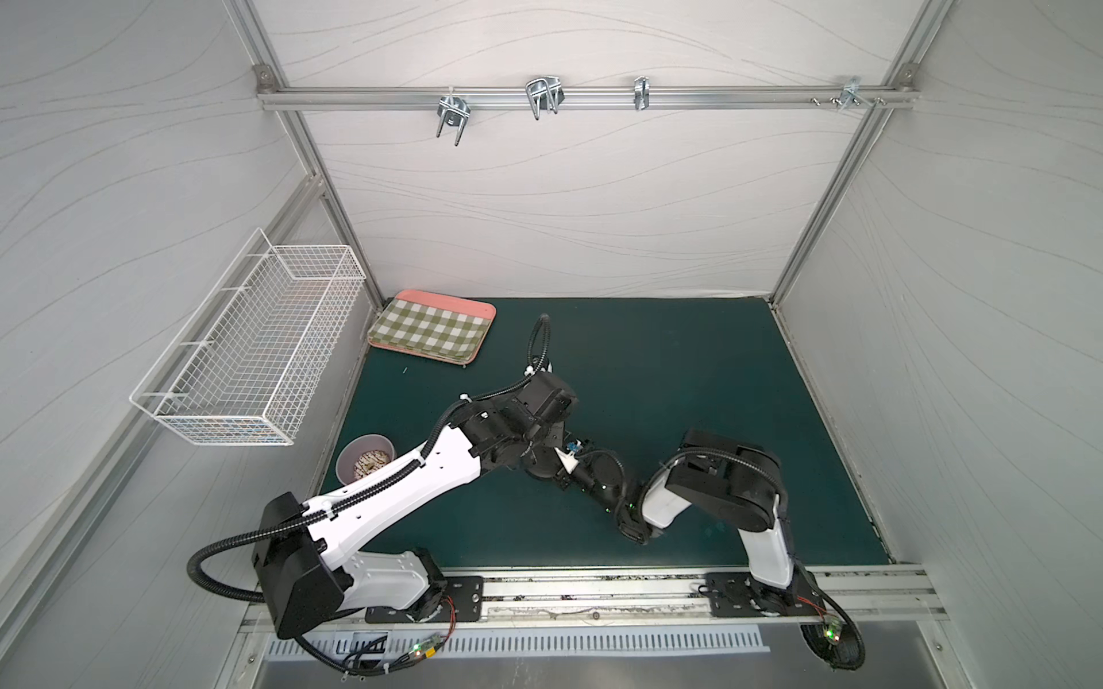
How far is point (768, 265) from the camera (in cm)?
119.6
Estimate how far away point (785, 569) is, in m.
0.620
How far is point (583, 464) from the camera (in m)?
0.797
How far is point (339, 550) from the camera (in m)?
0.411
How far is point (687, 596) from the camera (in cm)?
77.3
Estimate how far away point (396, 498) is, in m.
0.450
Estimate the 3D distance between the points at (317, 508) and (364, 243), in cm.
85.5
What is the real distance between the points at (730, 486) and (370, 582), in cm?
45.9
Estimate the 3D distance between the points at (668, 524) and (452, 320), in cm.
77.8
